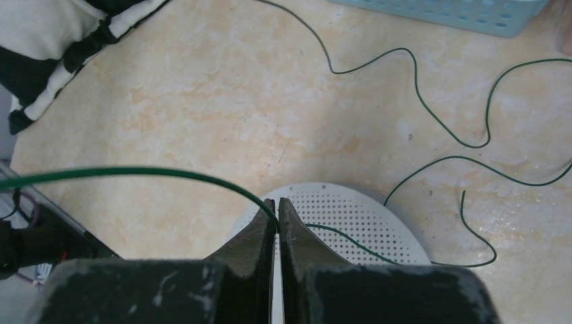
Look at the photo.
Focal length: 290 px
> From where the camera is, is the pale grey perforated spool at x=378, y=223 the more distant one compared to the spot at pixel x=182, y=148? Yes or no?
No.
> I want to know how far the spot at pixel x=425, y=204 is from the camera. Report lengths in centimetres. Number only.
27.4
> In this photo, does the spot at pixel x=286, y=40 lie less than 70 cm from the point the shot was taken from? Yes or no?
Yes.
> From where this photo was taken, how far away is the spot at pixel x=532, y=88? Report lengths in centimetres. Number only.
24.6
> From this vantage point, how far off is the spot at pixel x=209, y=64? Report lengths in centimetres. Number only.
39.9
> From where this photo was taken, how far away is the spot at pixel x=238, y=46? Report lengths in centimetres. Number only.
38.0
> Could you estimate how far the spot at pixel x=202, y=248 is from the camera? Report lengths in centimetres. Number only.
38.2
